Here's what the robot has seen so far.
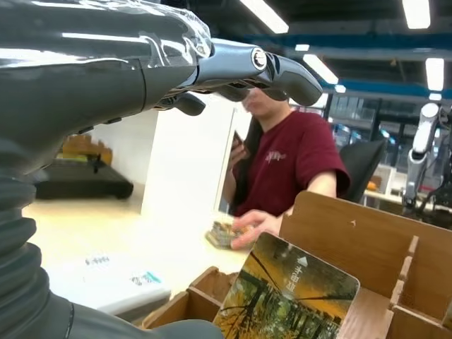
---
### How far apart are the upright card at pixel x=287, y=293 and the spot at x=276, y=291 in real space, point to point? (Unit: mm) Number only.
6

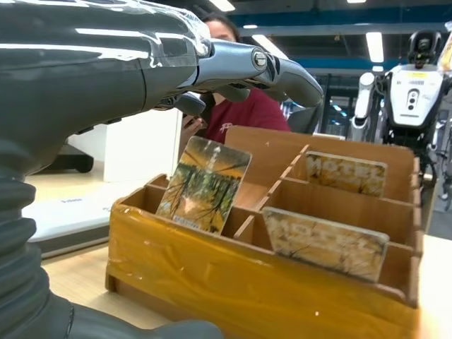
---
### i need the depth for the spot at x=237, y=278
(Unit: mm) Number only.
178

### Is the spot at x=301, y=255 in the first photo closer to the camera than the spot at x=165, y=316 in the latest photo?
yes

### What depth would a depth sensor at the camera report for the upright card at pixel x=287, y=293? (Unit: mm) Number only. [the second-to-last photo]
149

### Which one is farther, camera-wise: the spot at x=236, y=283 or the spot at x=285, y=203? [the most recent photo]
spot at x=285, y=203

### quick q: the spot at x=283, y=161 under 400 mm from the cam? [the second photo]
yes

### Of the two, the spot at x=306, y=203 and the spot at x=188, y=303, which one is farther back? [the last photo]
spot at x=306, y=203

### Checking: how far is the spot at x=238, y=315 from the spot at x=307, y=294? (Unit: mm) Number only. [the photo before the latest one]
37

